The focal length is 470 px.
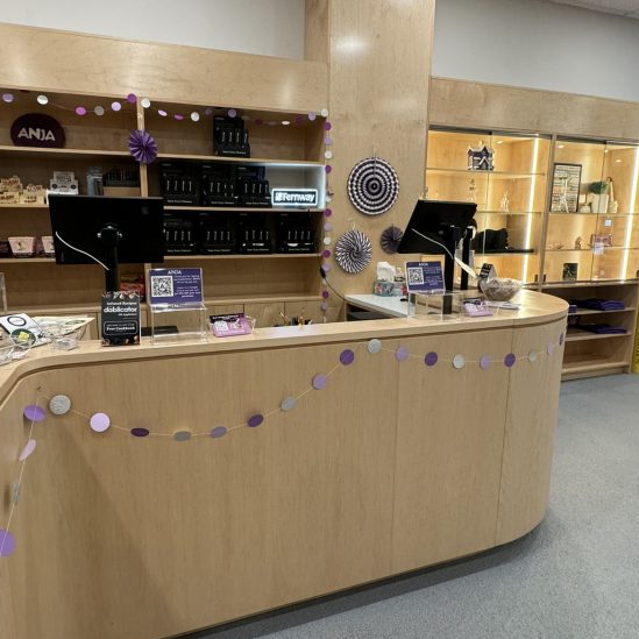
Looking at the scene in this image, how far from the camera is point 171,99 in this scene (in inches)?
111

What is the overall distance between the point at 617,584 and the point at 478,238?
8.90 feet

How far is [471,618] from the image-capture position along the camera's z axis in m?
1.76

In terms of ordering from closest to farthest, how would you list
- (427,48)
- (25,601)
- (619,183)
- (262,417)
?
(25,601)
(262,417)
(427,48)
(619,183)

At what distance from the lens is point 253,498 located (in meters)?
1.54

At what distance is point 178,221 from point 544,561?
271 centimetres

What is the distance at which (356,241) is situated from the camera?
349cm

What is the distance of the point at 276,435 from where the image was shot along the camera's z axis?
1.53 metres

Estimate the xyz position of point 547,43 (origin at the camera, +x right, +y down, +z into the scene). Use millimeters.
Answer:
(2051, -2505, 4417)

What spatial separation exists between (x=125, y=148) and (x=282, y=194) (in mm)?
1106

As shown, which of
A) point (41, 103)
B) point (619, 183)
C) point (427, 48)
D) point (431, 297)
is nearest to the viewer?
point (431, 297)

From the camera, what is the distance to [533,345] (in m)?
1.94

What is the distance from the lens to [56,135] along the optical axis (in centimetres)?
286

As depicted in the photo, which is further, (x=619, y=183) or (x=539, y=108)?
(x=619, y=183)

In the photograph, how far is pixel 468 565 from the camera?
6.68 ft

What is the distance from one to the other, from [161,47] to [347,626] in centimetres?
311

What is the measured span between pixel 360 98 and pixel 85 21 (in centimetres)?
189

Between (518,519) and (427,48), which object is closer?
(518,519)

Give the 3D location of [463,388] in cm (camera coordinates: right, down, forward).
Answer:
(53, 25, 182)

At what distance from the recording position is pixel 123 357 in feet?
4.26

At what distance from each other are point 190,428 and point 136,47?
2451 millimetres

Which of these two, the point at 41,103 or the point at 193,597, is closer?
the point at 193,597

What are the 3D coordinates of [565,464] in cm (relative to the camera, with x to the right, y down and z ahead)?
(141, 84, 291)
